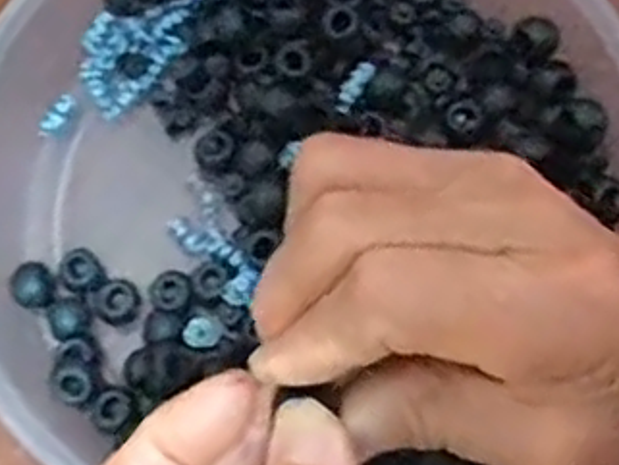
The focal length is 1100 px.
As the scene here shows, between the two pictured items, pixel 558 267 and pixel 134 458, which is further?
pixel 134 458

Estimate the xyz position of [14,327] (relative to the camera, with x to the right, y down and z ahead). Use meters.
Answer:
(-0.097, 0.031, 0.358)

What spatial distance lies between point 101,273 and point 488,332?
179mm

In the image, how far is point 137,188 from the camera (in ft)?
1.277

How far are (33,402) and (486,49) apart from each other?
0.191m

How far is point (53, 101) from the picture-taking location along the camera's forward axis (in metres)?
0.389

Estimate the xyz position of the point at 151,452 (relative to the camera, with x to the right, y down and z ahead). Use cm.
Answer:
(-3.7, 5.1, 25.4)

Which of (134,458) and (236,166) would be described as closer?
(134,458)

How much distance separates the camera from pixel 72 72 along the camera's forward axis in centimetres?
39.2

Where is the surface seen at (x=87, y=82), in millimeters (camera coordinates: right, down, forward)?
(-80, -55, 394)

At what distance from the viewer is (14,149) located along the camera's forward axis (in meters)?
0.377

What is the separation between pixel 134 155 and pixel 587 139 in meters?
0.156

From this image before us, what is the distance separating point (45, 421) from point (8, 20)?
0.137 meters

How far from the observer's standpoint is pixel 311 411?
25.3 cm

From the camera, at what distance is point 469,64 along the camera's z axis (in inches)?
15.14

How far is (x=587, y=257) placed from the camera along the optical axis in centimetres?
23.0

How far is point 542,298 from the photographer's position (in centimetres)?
22.6

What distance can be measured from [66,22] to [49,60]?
0.049 ft

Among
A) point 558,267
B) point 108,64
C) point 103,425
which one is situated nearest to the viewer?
point 558,267

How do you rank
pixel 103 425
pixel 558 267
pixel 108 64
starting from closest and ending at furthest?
pixel 558 267
pixel 103 425
pixel 108 64

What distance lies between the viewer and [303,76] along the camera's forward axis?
375 millimetres

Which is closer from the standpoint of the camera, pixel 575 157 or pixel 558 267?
pixel 558 267

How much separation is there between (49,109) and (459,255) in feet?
0.671
